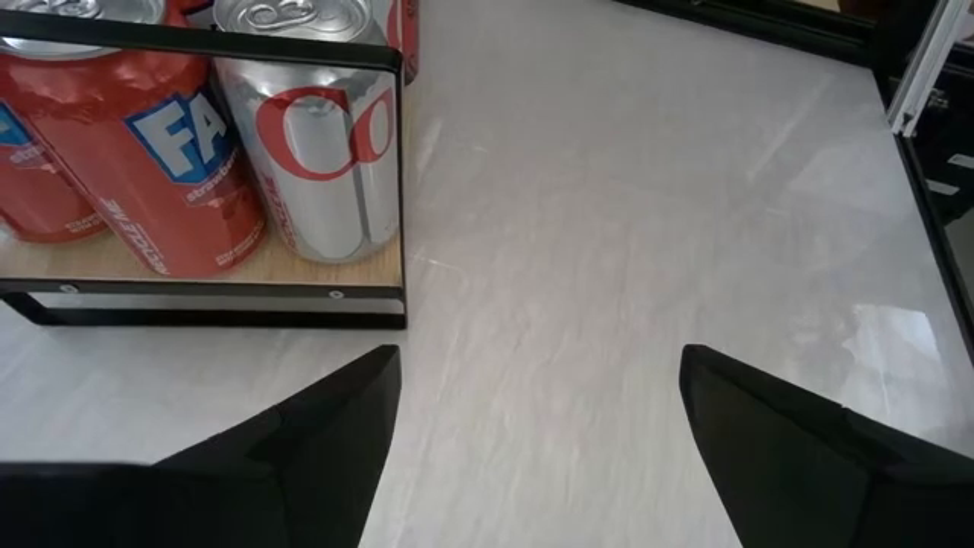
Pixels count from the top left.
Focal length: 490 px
Q1. So is the red canned beverage at <49, 215> closer to the fingertips, or the can at <113, 104>? Reply in plain English.
A1. The jaws are nearer to one of the red canned beverage at <49, 215> and the can at <113, 104>, namely the can.

